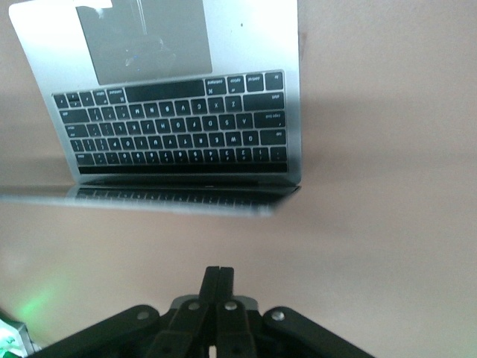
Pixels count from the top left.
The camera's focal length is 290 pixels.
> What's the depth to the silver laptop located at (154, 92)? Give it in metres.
0.302
